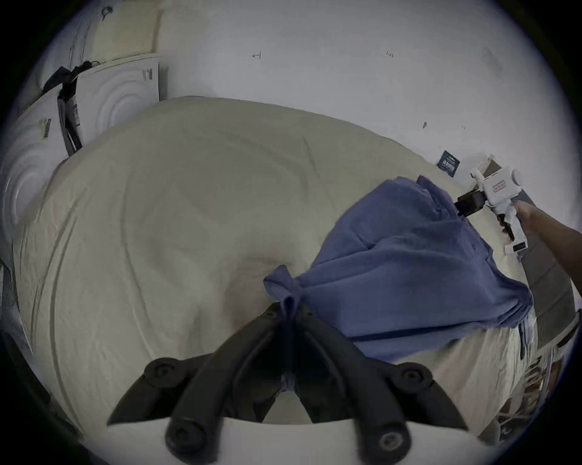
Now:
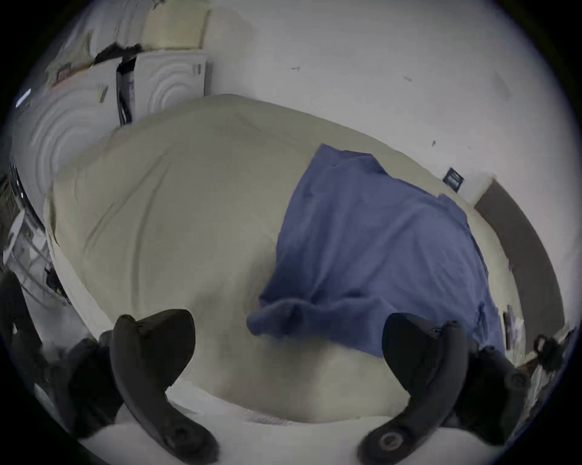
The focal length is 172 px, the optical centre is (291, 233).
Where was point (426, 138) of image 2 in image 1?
[416, 119]
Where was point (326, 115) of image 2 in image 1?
[297, 103]
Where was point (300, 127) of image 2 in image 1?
[255, 121]
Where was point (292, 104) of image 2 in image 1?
[257, 96]
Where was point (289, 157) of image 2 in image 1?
[214, 175]
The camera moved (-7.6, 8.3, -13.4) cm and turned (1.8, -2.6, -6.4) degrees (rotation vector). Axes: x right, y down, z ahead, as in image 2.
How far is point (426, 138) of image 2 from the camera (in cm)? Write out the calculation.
Match in image 1: (416, 119)
Lens distortion: too large to triangulate
Estimated depth ≈ 76.2 cm
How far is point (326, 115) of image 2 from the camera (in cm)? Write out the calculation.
Match in image 1: (297, 103)
Lens distortion: too large to triangulate
Estimated depth ≈ 88.8 cm
